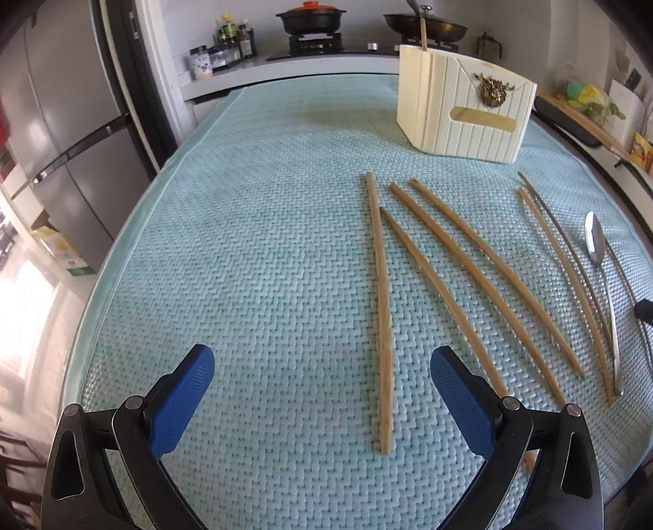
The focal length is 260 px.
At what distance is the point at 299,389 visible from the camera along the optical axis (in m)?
0.13

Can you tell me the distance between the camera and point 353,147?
28.3cm

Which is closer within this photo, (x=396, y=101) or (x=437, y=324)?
(x=437, y=324)

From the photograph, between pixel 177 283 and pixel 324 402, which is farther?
pixel 177 283

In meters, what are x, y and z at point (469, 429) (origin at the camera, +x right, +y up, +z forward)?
(0.050, -0.056, 0.066)

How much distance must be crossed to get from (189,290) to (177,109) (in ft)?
2.20

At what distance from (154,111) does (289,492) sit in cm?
83.1

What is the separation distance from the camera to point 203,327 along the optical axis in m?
0.15

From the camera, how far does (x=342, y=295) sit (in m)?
0.16

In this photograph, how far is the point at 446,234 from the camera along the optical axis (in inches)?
7.24

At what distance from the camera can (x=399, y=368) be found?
129mm

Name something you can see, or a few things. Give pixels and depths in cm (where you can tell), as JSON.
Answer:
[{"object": "holder", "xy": [462, 112], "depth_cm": 22.1}, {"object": "spoon", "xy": [596, 243]}]

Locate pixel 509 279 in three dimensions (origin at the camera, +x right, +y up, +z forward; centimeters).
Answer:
(13.4, -1.0, 15.7)

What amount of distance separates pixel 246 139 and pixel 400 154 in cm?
20.9

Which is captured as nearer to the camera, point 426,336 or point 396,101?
point 426,336

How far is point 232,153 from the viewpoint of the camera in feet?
0.97

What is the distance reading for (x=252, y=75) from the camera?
1.773 ft

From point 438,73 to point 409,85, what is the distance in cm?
6.2
